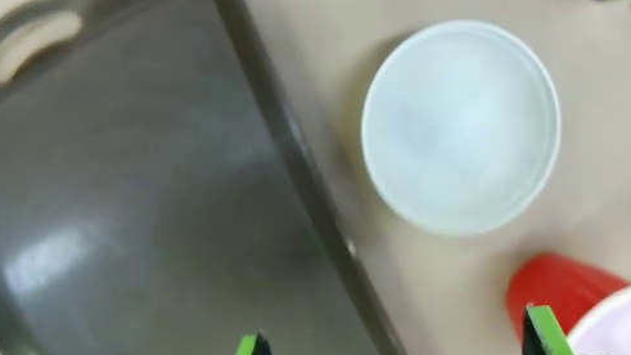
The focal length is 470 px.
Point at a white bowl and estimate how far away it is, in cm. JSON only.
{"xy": [460, 116], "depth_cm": 30.2}
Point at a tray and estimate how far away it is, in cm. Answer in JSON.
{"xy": [152, 220], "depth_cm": 26.1}
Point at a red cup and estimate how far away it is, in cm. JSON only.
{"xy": [554, 281], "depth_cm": 27.7}
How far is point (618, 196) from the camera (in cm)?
35.3
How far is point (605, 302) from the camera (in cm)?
22.5
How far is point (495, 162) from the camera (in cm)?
30.4
